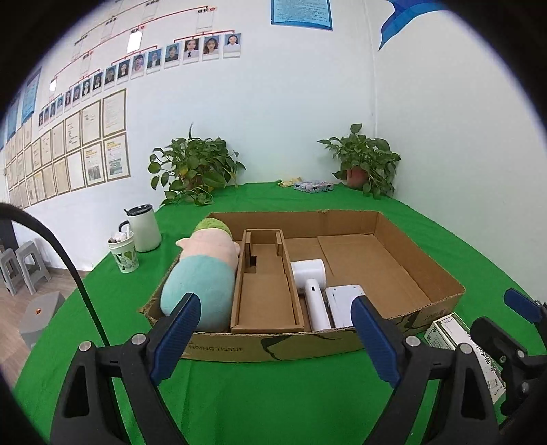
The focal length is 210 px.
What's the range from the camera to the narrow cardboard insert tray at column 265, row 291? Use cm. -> Approximately 28.8 cm
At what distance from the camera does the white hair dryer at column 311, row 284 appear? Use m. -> Approximately 0.309 m
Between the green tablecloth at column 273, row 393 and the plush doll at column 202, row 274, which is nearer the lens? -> The green tablecloth
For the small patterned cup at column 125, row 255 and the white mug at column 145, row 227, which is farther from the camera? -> The white mug
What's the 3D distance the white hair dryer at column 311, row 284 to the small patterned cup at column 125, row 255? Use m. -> Approximately 0.392 m
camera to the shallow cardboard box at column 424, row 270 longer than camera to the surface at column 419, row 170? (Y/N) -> N
